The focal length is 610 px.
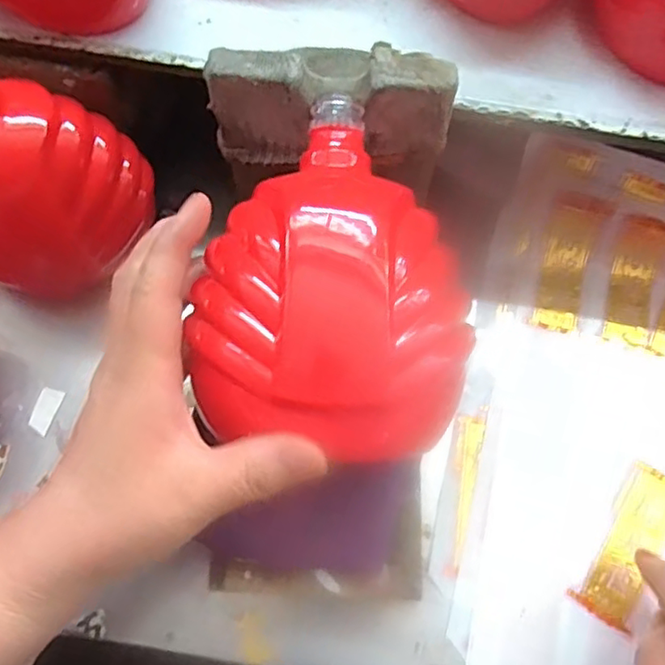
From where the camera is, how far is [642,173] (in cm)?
38.2

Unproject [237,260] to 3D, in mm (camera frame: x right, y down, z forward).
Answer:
(-42, -32, 268)

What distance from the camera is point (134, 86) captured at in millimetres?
385

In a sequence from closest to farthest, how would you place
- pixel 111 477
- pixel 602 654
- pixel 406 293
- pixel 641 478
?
pixel 111 477 → pixel 406 293 → pixel 602 654 → pixel 641 478

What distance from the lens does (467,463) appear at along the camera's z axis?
367 mm

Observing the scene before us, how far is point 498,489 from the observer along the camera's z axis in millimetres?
364

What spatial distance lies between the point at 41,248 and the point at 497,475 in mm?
324

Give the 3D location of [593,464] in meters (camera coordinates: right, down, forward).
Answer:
(0.159, 0.081, 0.370)

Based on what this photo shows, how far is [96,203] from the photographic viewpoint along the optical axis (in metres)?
0.347

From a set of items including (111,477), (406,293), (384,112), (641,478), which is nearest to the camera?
(111,477)

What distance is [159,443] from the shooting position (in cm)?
23.4

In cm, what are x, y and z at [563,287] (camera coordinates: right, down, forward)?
(15.7, -3.1, 41.2)

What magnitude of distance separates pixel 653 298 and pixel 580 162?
0.106m

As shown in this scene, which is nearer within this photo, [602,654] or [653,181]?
[602,654]

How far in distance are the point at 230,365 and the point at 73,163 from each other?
0.158 metres

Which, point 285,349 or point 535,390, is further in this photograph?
point 535,390

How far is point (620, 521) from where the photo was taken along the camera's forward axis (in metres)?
0.359

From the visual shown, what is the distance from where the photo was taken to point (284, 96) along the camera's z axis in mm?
293

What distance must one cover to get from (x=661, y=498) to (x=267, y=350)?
268 millimetres

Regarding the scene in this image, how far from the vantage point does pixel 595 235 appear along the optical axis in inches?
16.28

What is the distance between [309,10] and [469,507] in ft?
0.981

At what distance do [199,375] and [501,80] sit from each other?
0.708ft

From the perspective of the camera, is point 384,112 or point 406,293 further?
point 384,112
